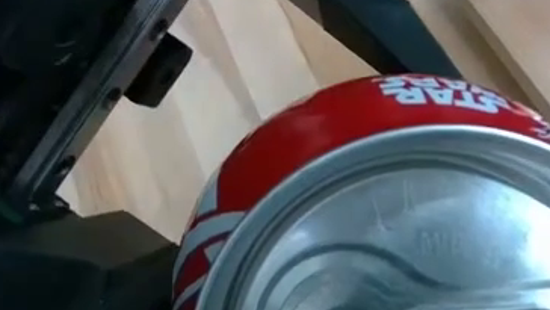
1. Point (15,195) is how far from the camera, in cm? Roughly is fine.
13
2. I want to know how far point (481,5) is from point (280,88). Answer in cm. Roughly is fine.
14
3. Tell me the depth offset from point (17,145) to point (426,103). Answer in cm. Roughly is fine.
-6
